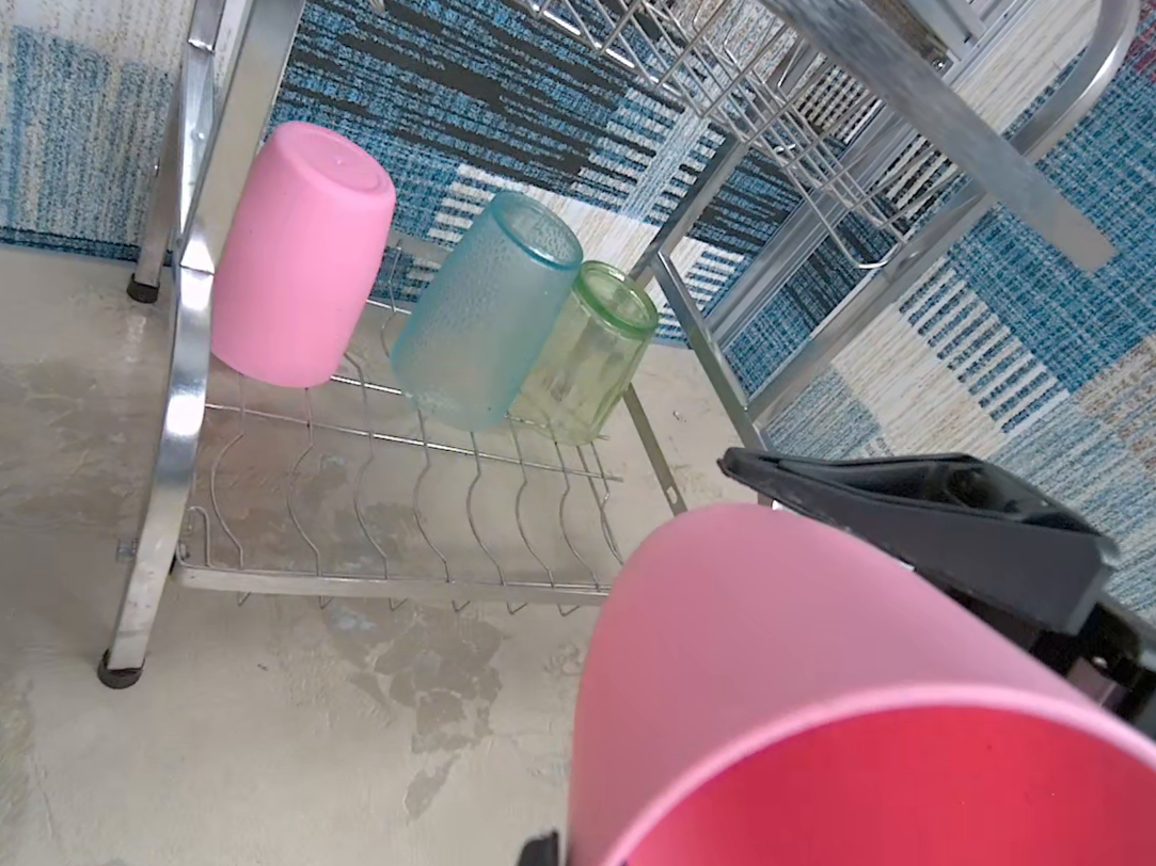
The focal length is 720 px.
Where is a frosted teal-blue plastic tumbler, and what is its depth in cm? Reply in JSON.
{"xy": [485, 315], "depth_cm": 38.7}
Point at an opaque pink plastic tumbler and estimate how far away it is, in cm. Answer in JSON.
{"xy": [300, 266], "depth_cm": 33.1}
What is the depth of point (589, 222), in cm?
65.6
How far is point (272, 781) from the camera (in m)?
0.311
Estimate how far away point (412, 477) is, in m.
0.466
